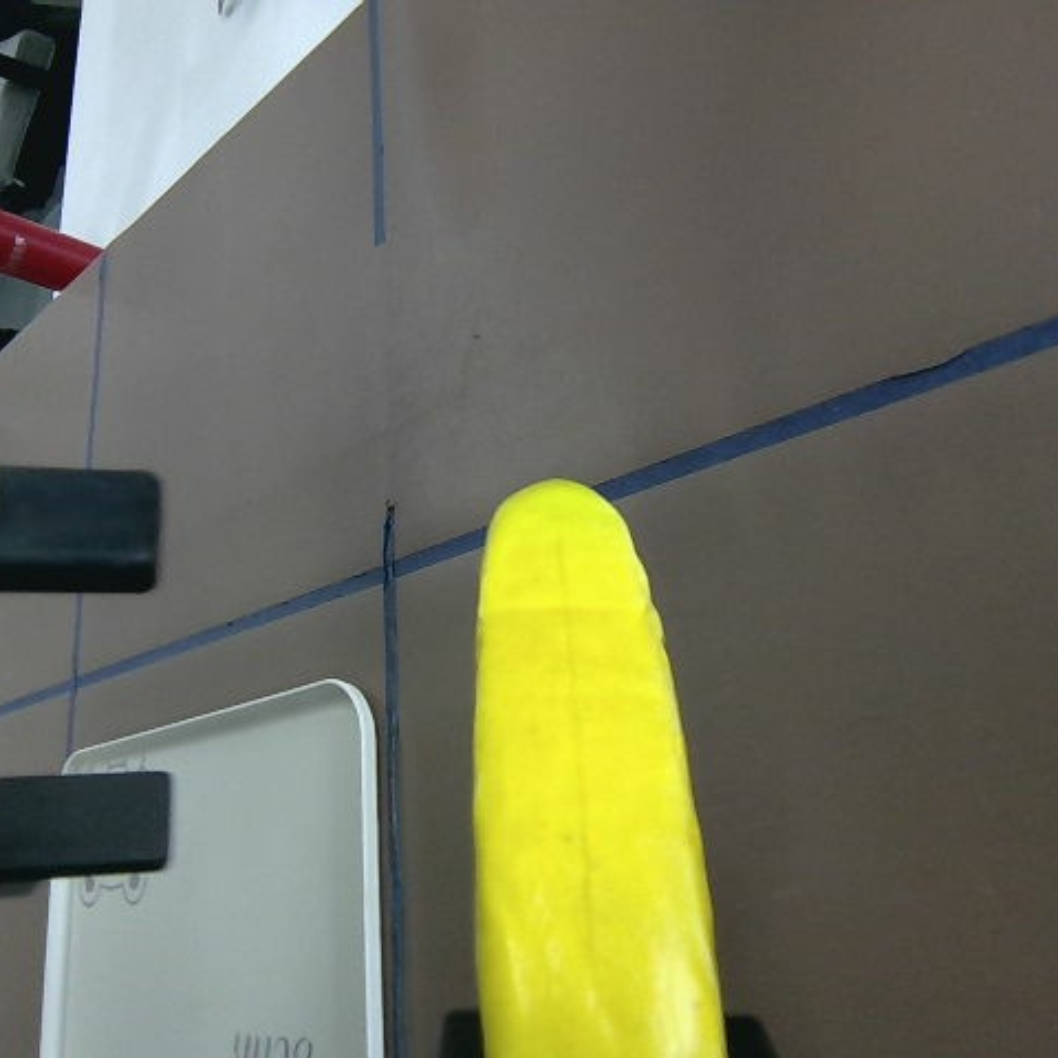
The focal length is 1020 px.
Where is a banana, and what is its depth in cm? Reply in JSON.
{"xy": [598, 964], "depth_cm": 11.6}
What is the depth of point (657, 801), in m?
0.13
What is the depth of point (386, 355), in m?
0.59
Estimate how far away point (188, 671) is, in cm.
69.4
